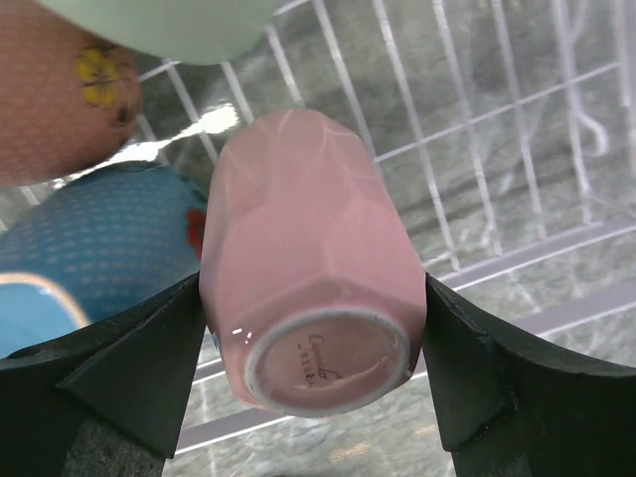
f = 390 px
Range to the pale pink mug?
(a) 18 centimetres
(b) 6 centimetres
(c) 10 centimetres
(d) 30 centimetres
c
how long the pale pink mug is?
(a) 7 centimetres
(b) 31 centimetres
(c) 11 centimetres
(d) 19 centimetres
c
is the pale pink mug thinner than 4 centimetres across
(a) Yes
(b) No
b
